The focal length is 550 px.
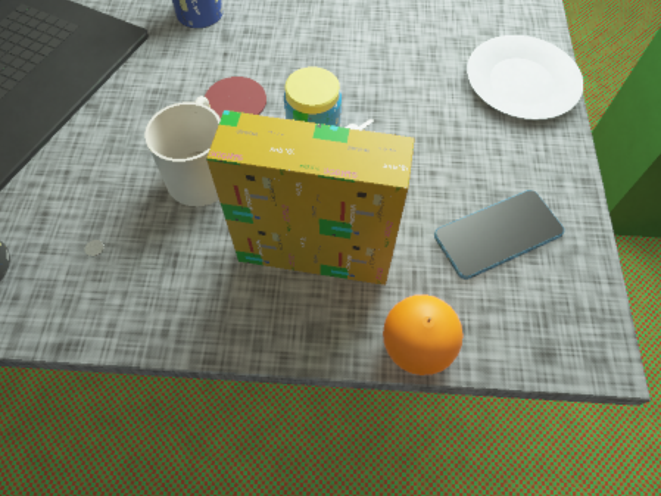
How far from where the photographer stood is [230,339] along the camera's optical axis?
617mm

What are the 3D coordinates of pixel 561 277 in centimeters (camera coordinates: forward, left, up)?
(65.4, -27.9, -3.5)

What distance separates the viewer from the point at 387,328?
1.856ft

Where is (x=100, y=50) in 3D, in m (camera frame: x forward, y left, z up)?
(0.809, 0.341, 0.294)

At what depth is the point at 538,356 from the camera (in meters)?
0.609

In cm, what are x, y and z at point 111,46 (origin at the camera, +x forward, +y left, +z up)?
(81.3, 32.8, 30.2)

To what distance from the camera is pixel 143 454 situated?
1.403m

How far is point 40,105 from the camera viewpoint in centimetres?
75.8

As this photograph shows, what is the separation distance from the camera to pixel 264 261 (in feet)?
2.123

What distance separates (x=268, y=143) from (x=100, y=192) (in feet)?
1.067

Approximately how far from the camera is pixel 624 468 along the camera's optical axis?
4.559 feet

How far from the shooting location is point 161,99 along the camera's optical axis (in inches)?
30.75

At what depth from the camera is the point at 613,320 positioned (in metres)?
0.629
